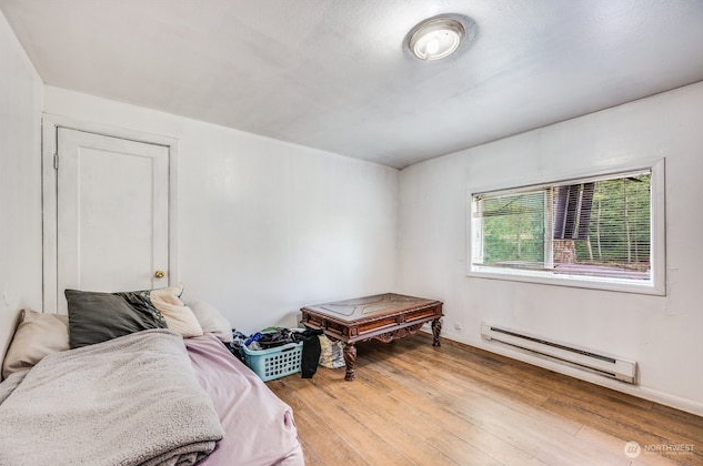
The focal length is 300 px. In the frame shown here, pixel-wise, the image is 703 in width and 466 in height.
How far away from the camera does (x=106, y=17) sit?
1.42m

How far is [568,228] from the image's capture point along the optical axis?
2731mm

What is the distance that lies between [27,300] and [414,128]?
120 inches

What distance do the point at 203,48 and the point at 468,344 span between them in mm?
3509

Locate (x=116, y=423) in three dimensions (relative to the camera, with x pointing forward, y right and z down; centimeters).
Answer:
(92, -73, 59)

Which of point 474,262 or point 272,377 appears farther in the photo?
point 474,262

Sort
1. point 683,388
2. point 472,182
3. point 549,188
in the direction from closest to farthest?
point 683,388, point 549,188, point 472,182

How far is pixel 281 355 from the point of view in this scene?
2.48 meters

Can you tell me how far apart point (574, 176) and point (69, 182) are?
3.94 meters

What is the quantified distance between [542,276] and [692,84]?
170 centimetres

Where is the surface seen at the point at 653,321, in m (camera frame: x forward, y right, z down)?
(2.19, 2.22, 0.65)

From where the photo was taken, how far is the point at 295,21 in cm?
144

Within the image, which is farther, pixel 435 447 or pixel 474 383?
pixel 474 383

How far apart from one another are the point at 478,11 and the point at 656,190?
6.48ft

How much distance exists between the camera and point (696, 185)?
6.66 feet

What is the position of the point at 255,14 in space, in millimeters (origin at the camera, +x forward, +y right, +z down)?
(1394, -447, -1021)

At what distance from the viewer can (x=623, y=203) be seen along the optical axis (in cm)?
242

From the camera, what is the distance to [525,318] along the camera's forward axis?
2.87 m

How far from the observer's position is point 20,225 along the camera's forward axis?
5.34ft

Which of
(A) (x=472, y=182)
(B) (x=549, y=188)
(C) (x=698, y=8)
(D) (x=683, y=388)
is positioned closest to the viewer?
(C) (x=698, y=8)

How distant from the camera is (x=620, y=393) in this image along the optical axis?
90.0 inches

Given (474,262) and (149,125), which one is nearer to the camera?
(149,125)

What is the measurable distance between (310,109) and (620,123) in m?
2.45
